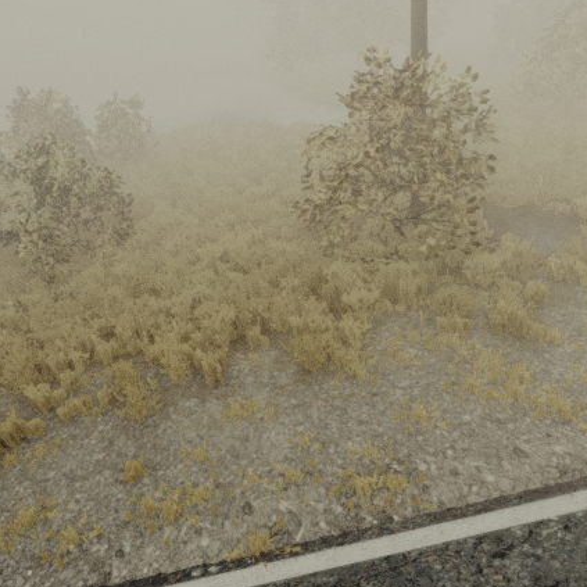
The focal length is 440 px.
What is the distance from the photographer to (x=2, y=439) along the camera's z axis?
19.2 feet

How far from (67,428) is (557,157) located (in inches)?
493

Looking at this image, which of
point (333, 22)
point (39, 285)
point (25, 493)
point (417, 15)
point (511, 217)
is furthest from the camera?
point (333, 22)

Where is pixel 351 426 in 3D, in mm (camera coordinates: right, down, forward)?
(657, 1567, 5565)

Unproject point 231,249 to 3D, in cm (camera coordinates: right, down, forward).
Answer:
(-137, -98, 936)

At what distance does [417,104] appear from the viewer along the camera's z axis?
7.30 m

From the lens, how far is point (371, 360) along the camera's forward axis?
641 centimetres

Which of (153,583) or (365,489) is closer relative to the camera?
(153,583)

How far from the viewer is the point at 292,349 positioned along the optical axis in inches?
264

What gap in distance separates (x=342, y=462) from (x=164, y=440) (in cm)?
220

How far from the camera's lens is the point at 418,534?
4.31 metres

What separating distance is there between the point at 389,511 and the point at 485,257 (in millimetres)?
4758

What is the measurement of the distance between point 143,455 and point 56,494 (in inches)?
41.3

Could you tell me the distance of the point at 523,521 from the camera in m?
4.35

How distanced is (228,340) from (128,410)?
6.37ft

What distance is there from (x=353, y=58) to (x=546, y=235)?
34.6 m

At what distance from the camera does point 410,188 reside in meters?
8.57

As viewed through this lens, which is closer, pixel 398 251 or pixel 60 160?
pixel 398 251

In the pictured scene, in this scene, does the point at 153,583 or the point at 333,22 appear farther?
the point at 333,22

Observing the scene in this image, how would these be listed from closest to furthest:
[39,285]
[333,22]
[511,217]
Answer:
[39,285] → [511,217] → [333,22]

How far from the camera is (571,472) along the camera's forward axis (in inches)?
191

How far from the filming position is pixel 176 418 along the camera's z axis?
19.4 feet
